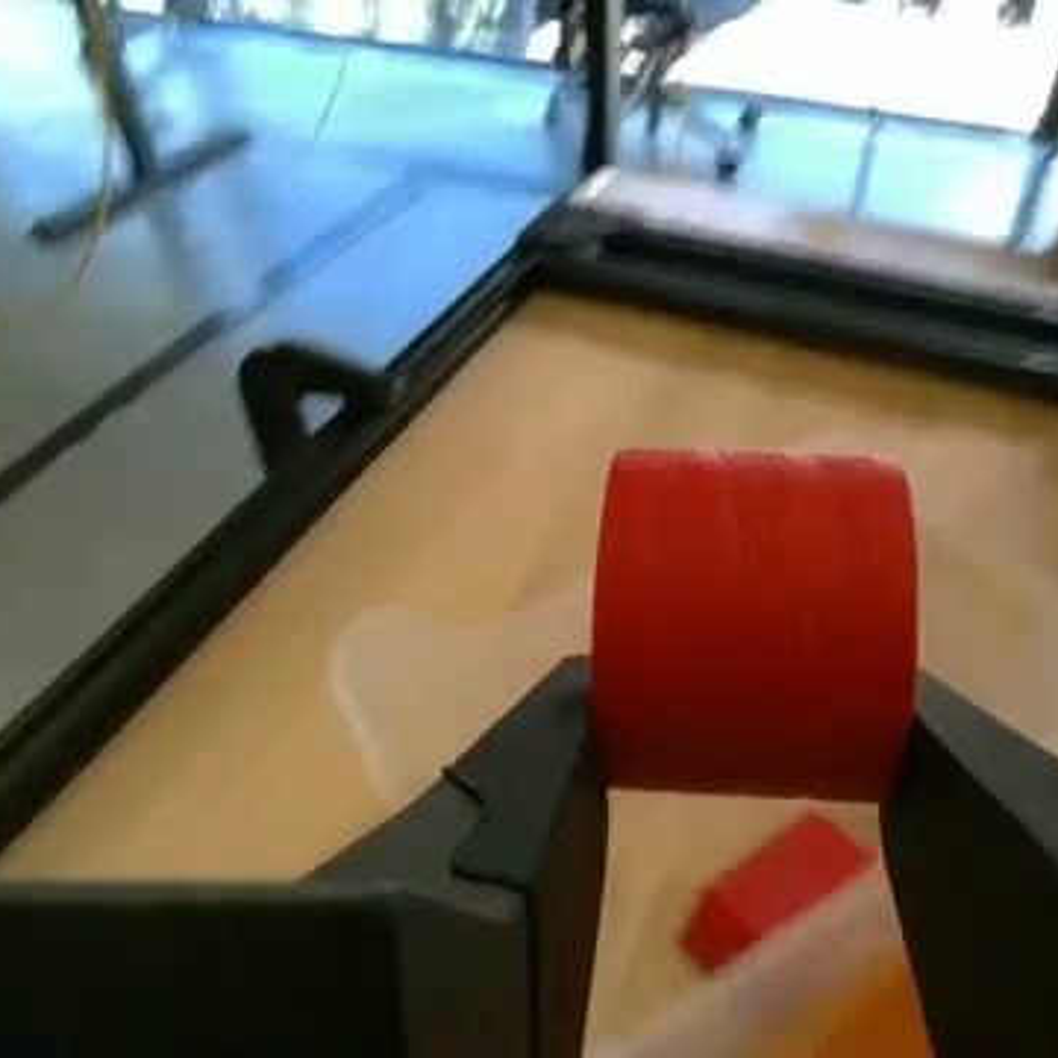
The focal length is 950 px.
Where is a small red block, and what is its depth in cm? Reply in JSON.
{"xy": [809, 856], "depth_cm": 27.8}
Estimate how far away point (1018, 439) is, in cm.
45.4
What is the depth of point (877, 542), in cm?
9.5
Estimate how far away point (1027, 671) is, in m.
0.355
